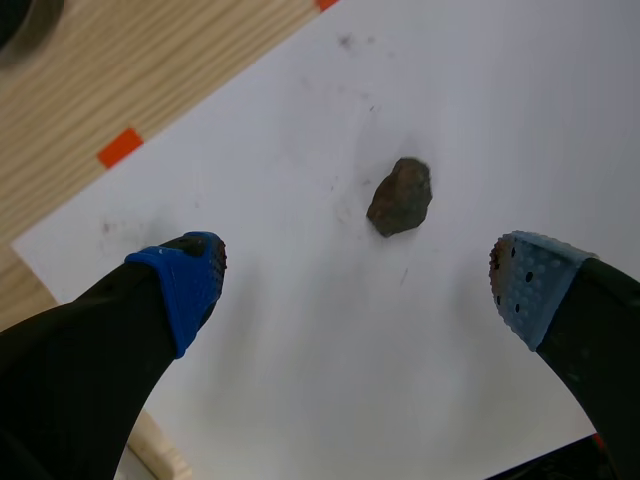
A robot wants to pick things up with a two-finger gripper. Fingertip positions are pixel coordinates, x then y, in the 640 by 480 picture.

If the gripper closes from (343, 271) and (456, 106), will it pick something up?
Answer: Yes

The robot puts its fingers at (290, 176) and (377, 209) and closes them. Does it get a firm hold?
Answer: No

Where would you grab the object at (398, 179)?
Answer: [[349, 176], [453, 217]]

